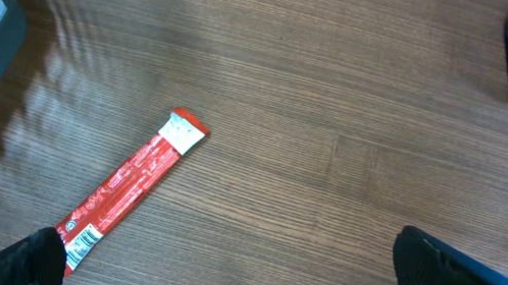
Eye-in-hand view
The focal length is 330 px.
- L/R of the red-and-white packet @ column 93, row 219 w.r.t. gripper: Left
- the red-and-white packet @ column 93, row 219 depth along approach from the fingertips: 11.9 centimeters
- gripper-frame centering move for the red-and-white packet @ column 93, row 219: Left by 10.2 centimeters; down by 9.6 centimeters
